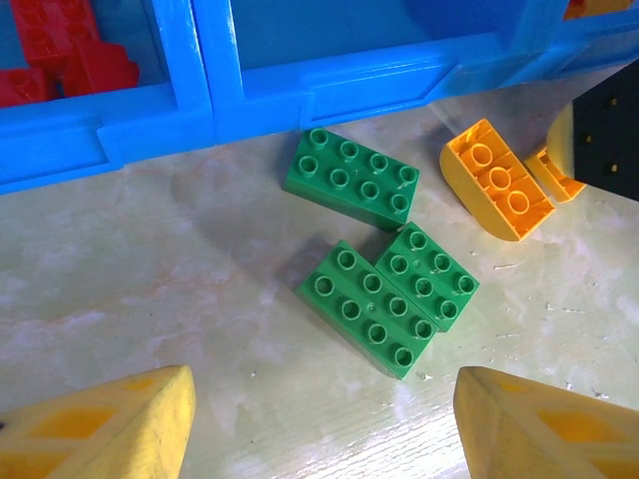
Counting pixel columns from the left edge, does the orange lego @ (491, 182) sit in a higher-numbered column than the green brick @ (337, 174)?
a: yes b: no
a
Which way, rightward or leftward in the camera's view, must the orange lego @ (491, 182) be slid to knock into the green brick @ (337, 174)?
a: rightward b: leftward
b
